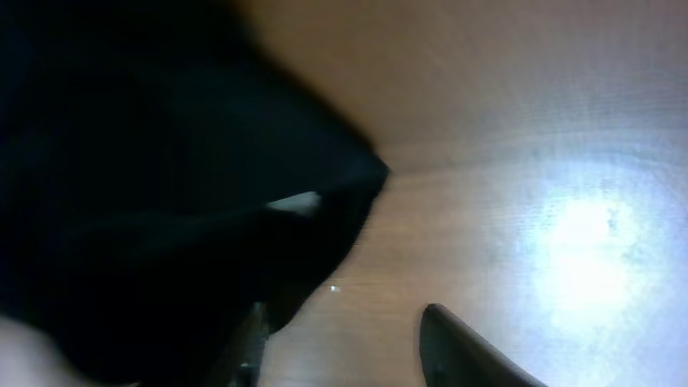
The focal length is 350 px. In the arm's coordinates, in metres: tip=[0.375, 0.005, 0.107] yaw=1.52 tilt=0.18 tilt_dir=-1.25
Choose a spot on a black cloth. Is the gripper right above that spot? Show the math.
Black cloth: pixel (166, 133)
Where the gripper would land: (375, 160)
Gap right in the picture ≈ -0.120 m
Gap up in the picture ≈ 0.011 m
Picture right, in the arm's axes = (cos(yaw), sin(yaw)) = (cos(1.52), sin(1.52)) = (0.051, 0.999)
Picture up, in the arm's axes = (-sin(yaw), cos(yaw)) = (-0.999, 0.051)
Move = gap right · picture right + gap up · picture up = -0.120 · (0.051, 0.999) + 0.011 · (-0.999, 0.051) = (-0.017, -0.119) m
Goal = tip + move = (0.375, 0.005) + (-0.017, -0.119) = (0.358, -0.114) m
Distance to move = √((-0.017)² + (-0.119)²) = 0.120 m
Lined up (within 0.02 m)? 0.120 ≥ 0.02, so no
